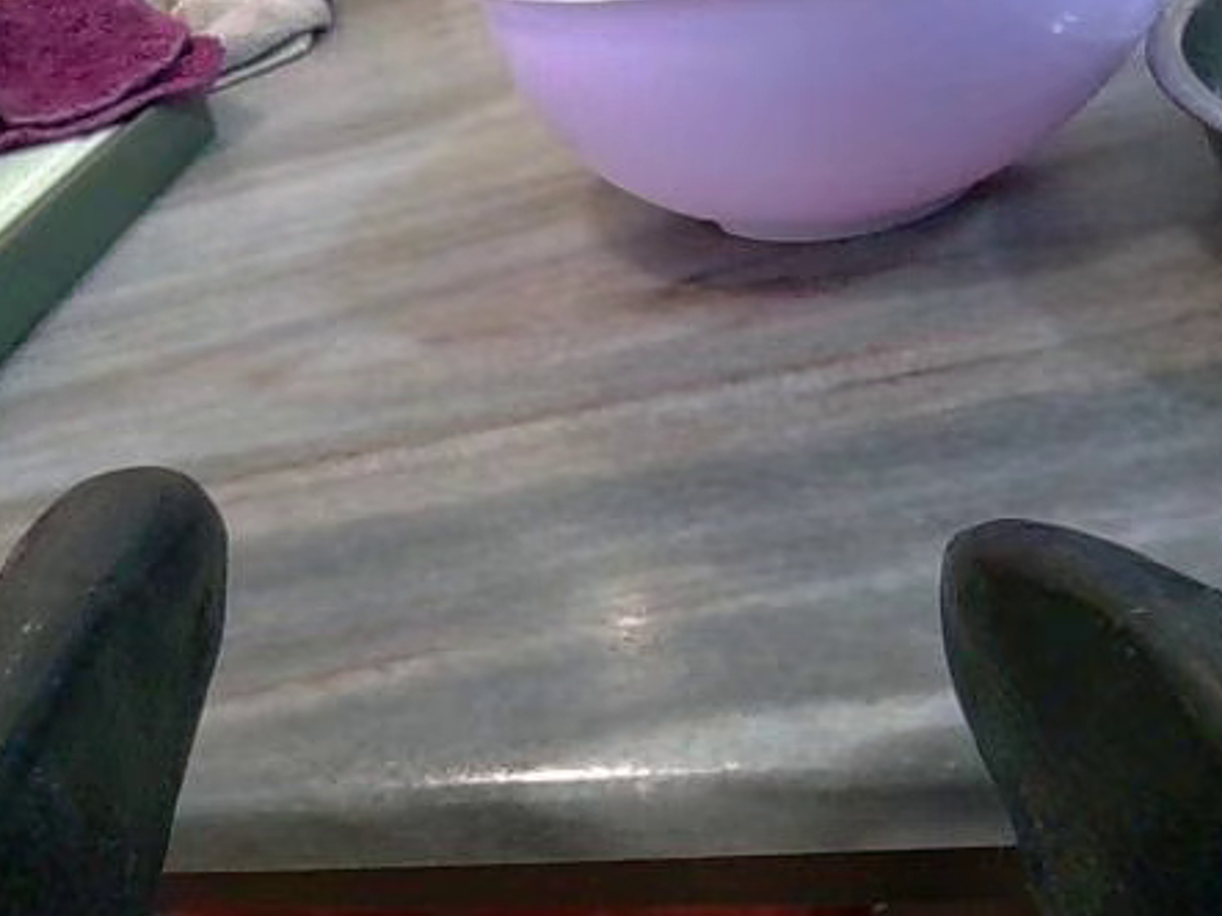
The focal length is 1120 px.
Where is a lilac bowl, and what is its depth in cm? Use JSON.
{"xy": [842, 23], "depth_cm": 17.2}
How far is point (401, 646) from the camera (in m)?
0.171
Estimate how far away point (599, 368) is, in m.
0.219
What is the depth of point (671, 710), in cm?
14.9
